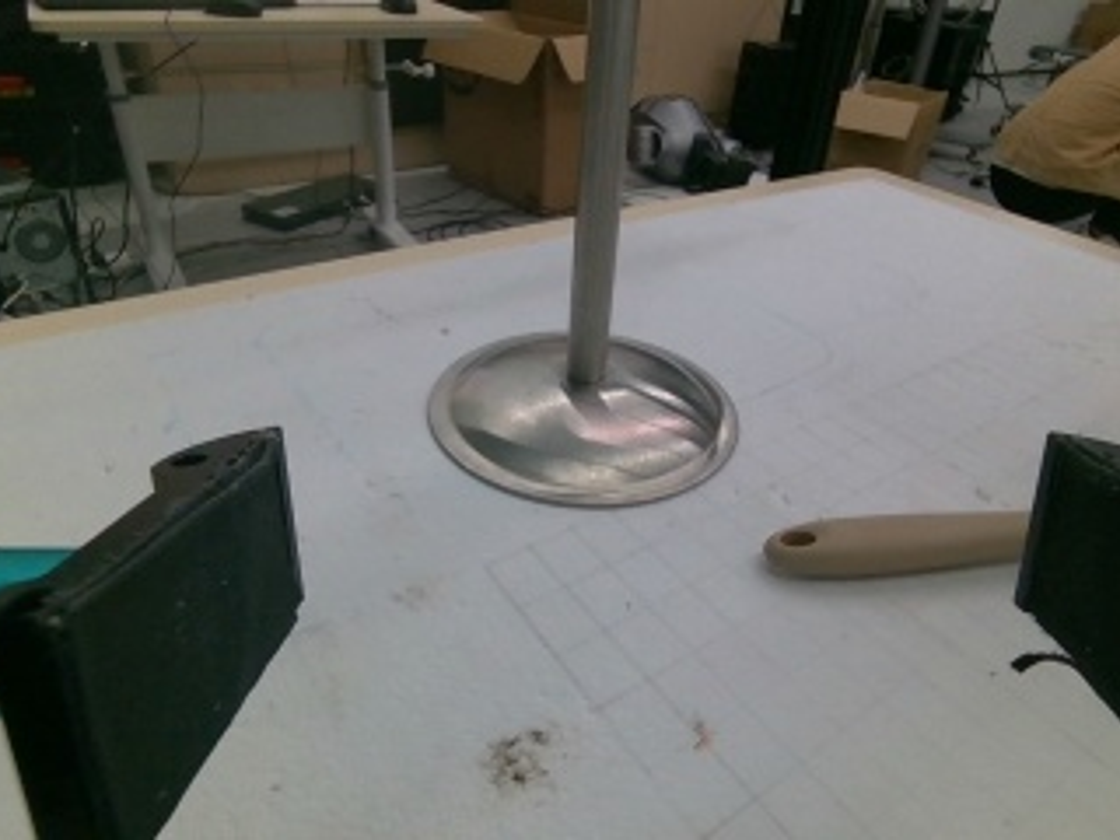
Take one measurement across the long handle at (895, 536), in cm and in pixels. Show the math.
True size ~ 2.1 cm
Opposite edges: (895, 515), (897, 571)
Size in the image = sqrt((897 - 895)**2 + (571 - 515)**2) = 56 px
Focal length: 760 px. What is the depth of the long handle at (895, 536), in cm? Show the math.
Distance from the camera = focal length * true size / size in the image = 760 * 2.1 / 56 = 28.5 cm
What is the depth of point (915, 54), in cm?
324.2
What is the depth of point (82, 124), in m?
2.217
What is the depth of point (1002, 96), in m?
3.436
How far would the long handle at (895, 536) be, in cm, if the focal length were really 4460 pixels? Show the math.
Distance from the camera = focal length * true size / size in the image = 4460 * 2.1 / 56 = 167.2 cm
